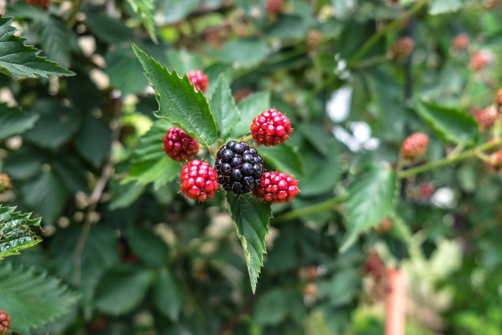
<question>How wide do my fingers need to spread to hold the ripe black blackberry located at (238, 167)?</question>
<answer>Approx. 0.02 meters.</answer>
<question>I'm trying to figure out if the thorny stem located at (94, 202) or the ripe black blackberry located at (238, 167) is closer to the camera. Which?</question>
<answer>The ripe black blackberry.</answer>
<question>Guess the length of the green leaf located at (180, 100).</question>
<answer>Approx. 0.05 meters.</answer>
